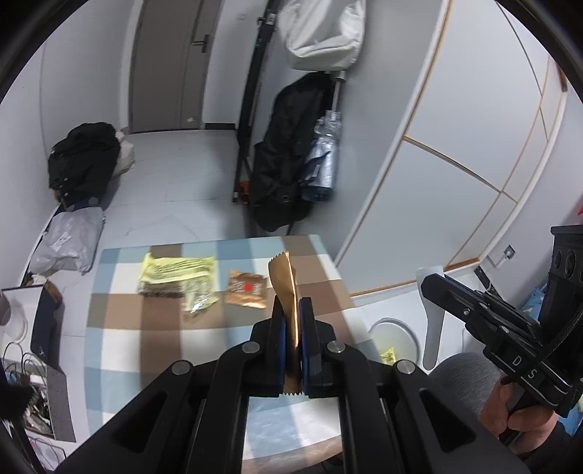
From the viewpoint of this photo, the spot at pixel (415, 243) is 65.7 cm away.
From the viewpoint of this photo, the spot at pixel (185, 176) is 130.2 cm away.
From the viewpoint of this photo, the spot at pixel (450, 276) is 113.4 cm away.
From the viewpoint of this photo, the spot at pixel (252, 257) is 39.2 cm away.
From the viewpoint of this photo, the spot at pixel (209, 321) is 29.2 cm away.
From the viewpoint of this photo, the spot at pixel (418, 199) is 49.4 cm away.
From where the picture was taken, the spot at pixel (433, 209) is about 54.7 cm away.
